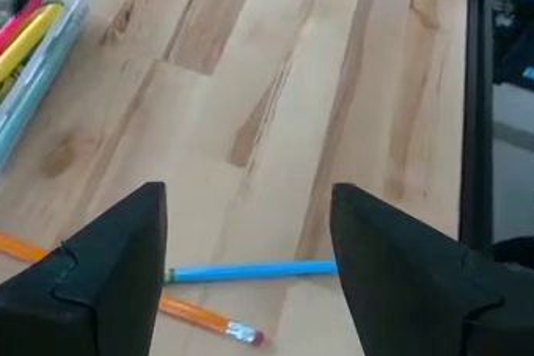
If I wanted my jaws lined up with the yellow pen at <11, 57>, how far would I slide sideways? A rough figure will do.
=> left 6 inches
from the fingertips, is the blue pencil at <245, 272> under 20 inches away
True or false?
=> true
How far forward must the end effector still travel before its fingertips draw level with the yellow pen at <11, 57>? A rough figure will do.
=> 9 inches
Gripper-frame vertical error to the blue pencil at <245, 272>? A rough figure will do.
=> down 5 inches
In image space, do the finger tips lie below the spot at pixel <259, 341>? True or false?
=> false
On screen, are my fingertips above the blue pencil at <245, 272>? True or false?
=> true
